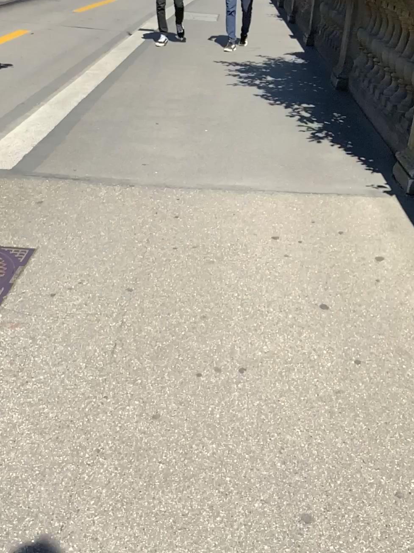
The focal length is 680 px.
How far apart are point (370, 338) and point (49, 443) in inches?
47.9

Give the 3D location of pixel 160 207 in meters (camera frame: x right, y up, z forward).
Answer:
(-0.24, 0.36, 3.54)

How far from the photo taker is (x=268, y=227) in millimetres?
3390

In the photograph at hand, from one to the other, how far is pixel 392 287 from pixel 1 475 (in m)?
1.77

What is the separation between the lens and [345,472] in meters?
1.86

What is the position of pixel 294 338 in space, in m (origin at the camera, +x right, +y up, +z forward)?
(0.32, -0.23, 2.47)

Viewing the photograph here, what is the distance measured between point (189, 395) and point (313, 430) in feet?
1.31

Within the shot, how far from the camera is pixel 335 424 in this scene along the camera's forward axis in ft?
6.69

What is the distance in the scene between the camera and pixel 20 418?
6.57ft

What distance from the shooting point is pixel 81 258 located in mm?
2962

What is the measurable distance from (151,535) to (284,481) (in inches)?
15.3

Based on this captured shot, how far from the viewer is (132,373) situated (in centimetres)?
222

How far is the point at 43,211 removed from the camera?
11.2 ft

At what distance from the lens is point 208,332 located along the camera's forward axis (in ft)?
8.11

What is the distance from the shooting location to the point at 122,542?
162 centimetres

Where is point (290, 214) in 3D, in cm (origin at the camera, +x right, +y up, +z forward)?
(44, 33, 355)

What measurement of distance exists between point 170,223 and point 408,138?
1760 millimetres
